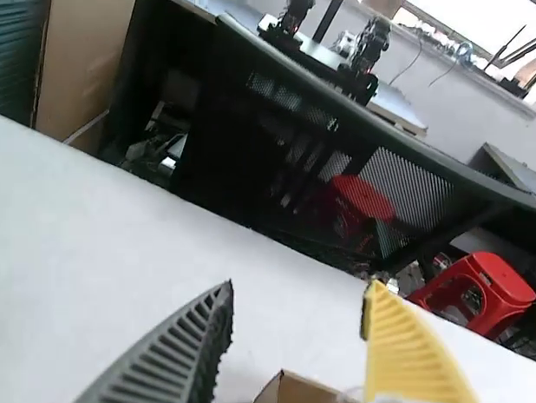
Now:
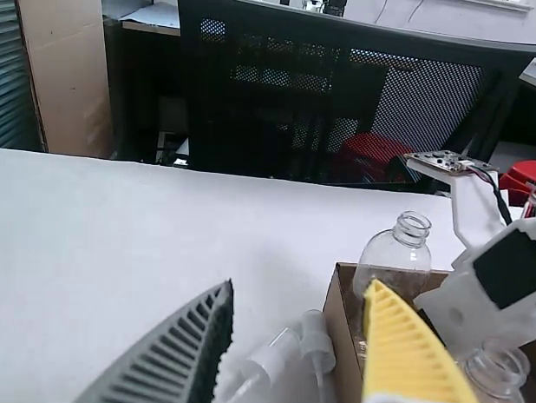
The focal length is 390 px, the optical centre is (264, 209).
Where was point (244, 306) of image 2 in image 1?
hidden
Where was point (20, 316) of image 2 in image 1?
out of view
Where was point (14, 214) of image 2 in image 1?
out of view
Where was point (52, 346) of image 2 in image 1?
out of view
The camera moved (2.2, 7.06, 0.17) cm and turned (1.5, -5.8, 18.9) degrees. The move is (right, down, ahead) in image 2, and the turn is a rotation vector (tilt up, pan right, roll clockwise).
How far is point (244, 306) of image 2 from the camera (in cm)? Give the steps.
In image 1: hidden, so can't triangulate
Depth by eye ~ 35.9 cm
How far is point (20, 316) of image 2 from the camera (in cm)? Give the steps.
In image 1: out of view, so can't triangulate
Depth by eye ~ 33.1 cm
